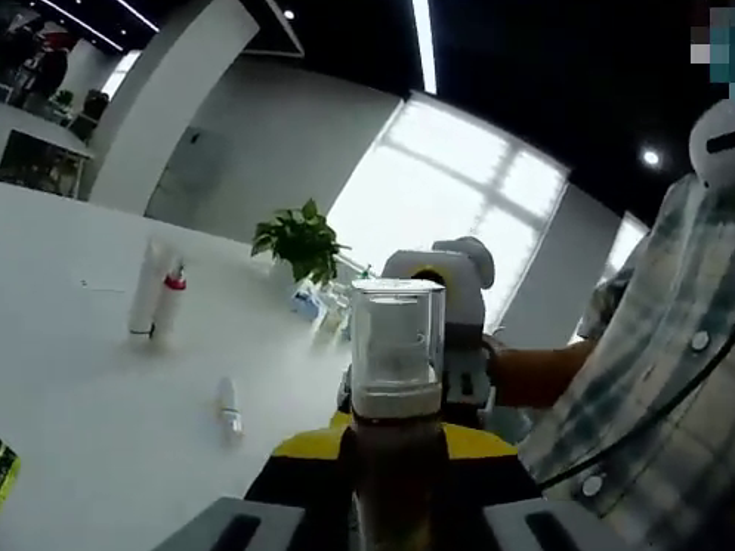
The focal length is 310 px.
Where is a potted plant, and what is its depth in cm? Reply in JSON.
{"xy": [297, 238], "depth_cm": 116.7}
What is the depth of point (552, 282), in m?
2.50
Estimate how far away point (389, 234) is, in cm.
266.5
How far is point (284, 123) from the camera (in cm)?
276.7
